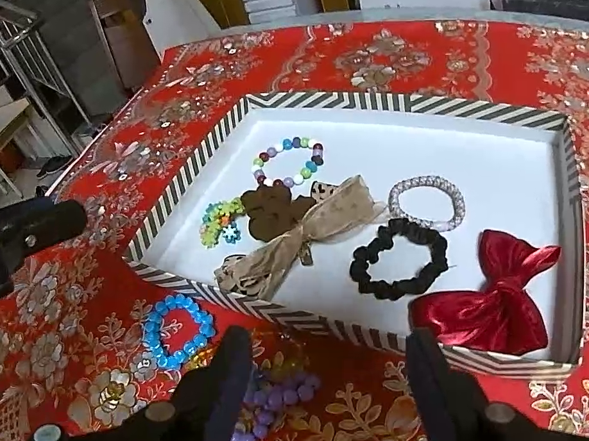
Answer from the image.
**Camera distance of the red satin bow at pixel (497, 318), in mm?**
207 mm

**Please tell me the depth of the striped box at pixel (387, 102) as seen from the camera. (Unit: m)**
0.348 m

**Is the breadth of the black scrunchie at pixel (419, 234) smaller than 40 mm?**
no

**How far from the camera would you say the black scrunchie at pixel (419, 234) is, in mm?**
271 mm

